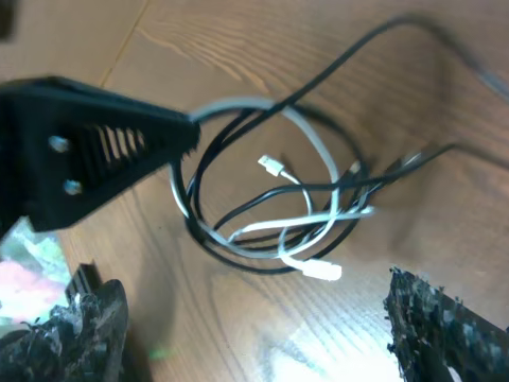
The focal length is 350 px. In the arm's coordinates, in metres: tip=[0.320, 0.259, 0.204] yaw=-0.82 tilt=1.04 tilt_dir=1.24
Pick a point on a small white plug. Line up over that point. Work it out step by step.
Small white plug: at (270, 163)
Spot straight below the gripper: (433, 338)
Offset right in the image ≈ -0.131 m
Offset up in the image ≈ 0.184 m
Image right, in the arm's axes = (cos(yaw), sin(yaw)) = (cos(-0.82), sin(-0.82)) = (0.682, -0.731)
Image up, in the arm's axes = (-sin(yaw), cos(yaw)) = (0.731, 0.682)
Move = offset right × image right + offset up × image up = -0.131 × (0.682, -0.731) + 0.184 × (0.731, 0.682) = (0.045, 0.221) m
Goal = tip + move = (0.320, 0.259) + (0.045, 0.221) = (0.365, 0.480) m
Length of the move = √(0.045² + 0.221²) = 0.226 m
Lined up before moving (within 0.02 m)? 0.226 ≥ 0.02, so no
